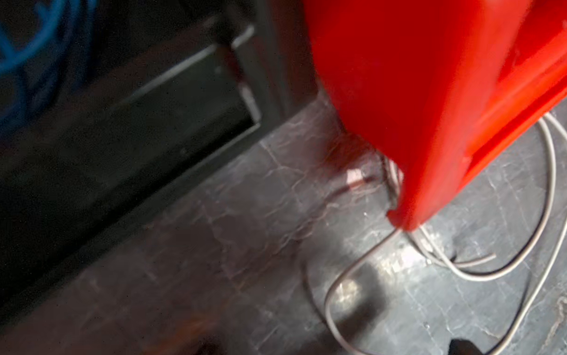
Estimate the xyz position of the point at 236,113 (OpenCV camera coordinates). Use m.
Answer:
(-0.009, -0.012, 0.064)

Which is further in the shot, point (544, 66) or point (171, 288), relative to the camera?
point (171, 288)

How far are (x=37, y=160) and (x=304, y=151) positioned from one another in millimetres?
67

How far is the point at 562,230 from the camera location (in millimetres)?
124

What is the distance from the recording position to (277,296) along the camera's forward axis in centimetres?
10.5

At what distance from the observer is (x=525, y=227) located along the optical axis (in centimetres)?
12.0

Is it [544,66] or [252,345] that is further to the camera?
[252,345]

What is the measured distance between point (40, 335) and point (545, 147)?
0.611ft

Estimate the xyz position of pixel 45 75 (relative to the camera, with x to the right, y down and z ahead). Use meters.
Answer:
(-0.054, -0.022, 0.084)

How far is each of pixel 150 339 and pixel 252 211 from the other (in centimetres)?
4.5

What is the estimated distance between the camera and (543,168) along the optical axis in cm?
12.0

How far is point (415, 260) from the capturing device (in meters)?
0.112

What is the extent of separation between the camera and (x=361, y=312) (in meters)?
0.110

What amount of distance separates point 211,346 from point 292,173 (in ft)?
0.174

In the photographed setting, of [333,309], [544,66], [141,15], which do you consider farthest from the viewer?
[333,309]

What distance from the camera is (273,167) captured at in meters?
0.102

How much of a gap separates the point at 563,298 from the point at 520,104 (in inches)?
4.44

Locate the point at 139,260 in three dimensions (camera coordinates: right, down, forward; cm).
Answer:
(-4.0, 2.2, 9.7)

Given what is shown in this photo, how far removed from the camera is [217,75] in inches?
2.24

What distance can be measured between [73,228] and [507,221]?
14.3cm

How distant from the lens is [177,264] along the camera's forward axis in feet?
0.325

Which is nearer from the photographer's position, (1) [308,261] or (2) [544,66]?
(2) [544,66]

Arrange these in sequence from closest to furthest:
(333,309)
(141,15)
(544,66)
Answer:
1. (544,66)
2. (141,15)
3. (333,309)
